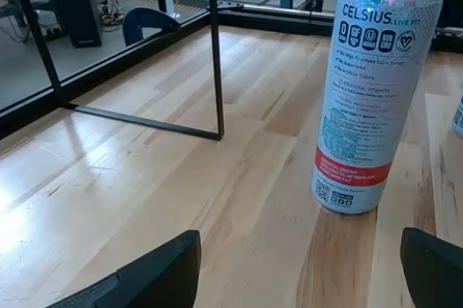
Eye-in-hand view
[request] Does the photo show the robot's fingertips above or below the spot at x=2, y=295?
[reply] Above
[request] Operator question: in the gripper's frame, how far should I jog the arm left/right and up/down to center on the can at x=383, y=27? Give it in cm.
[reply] Right by 4.8 centimetres and up by 7.5 centimetres
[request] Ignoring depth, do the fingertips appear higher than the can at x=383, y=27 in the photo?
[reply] No
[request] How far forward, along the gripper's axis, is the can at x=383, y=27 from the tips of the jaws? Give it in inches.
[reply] 3.7 inches
